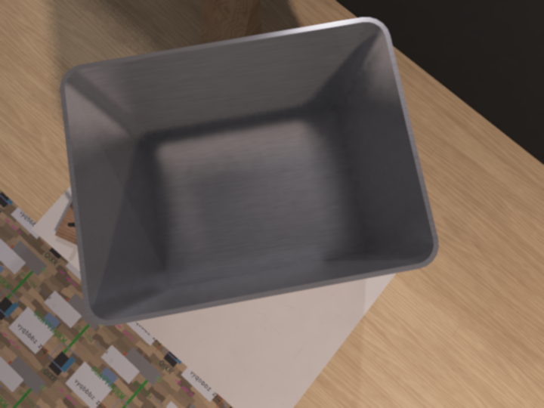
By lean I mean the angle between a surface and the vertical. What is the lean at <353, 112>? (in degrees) 0
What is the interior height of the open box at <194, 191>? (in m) 0.228
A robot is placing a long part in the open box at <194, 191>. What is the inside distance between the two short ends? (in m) 0.336
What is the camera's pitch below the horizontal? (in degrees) 83
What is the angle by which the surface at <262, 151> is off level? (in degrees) 0
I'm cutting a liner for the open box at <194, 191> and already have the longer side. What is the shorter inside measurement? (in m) 0.254
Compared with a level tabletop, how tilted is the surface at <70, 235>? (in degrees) 0
